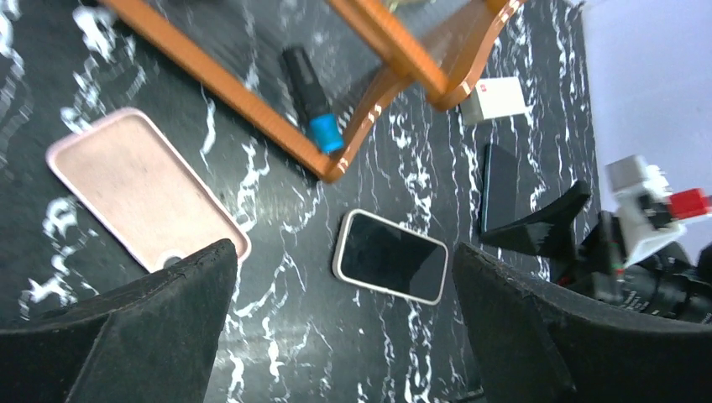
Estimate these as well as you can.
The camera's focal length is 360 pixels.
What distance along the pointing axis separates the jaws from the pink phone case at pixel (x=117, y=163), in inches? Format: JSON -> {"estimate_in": 4.7}
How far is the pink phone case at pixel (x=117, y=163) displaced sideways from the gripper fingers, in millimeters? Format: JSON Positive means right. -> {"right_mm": -175}
